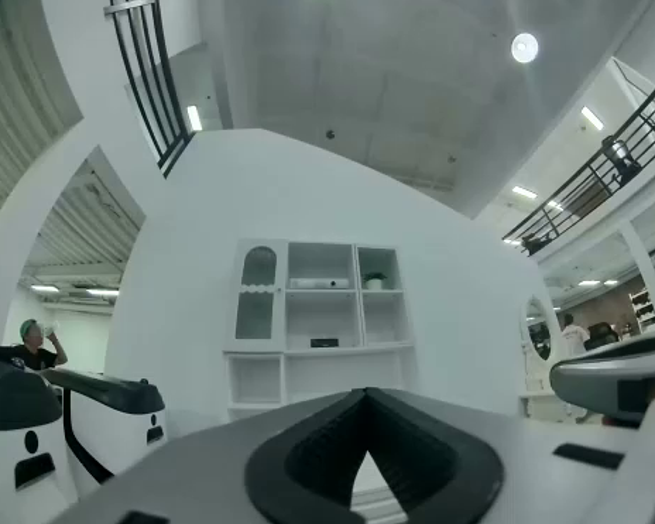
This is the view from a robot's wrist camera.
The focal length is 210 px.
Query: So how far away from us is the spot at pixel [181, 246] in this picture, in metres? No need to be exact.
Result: It's roughly 1.46 metres from the lens.
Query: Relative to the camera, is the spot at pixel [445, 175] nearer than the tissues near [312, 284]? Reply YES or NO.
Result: NO.
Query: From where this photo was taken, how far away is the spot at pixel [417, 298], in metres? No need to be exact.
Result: Looks like 1.41 metres.
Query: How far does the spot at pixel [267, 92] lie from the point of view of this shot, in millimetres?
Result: Approximately 3243 millimetres.
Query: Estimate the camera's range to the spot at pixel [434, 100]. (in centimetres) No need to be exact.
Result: Looks like 284 centimetres.
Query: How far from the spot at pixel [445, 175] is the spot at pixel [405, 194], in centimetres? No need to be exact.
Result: My estimate is 277 centimetres.
